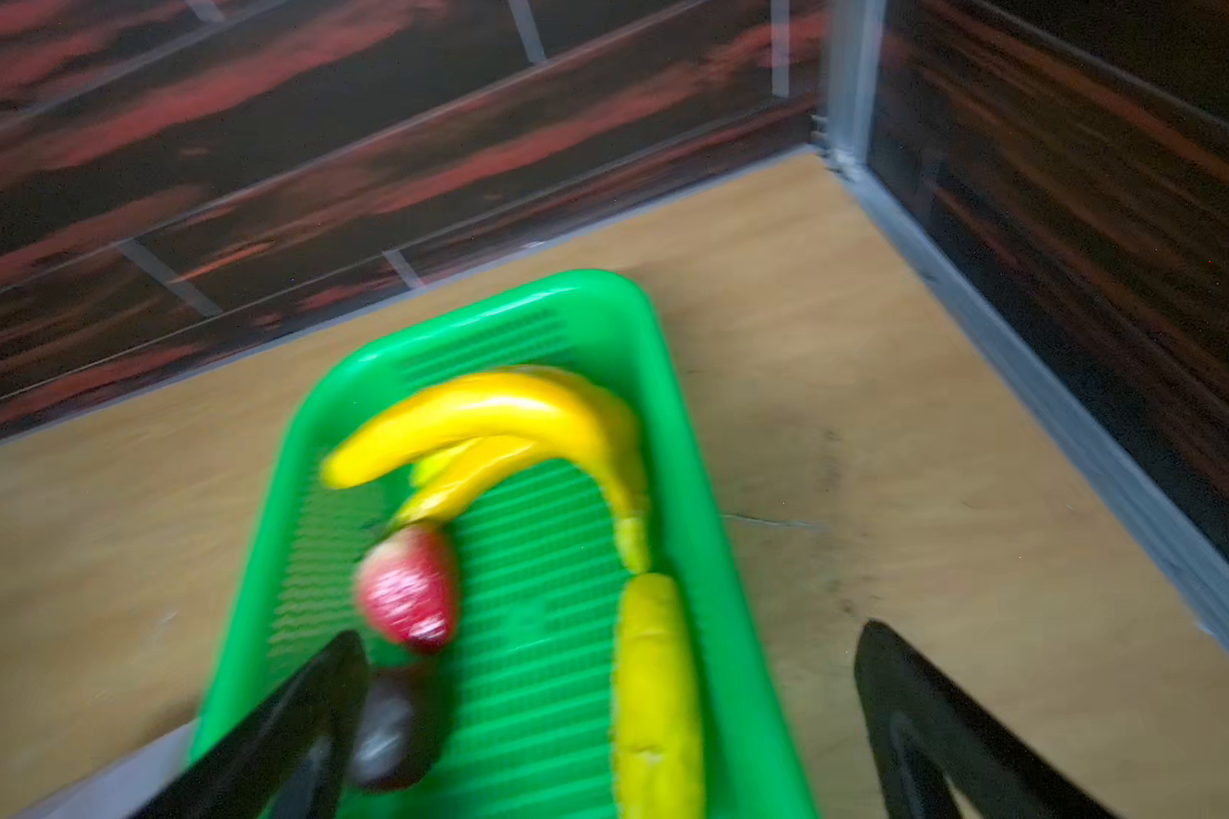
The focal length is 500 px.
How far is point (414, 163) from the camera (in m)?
0.490
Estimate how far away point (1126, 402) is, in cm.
29.8
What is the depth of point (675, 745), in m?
0.220
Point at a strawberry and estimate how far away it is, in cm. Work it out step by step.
Position in the image: (406, 579)
Opposite edges: (380, 543), (450, 640)
Span in the image = sqrt((450 - 380)^2 + (640 - 543)^2) = 120 px
Real span ≈ 7.1 cm
Depth = focal length * real span / span in the image = 500 * 7.1 / 120 = 29.6 cm
